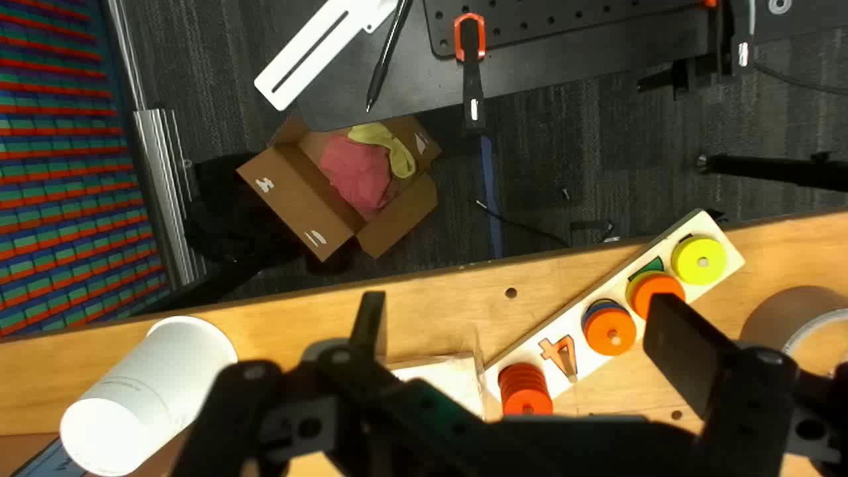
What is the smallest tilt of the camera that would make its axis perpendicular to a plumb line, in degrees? 76°
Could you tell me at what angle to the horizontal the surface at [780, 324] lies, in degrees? 89°
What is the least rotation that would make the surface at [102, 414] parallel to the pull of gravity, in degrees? 83°
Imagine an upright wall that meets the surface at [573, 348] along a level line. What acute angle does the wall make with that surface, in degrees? 88°
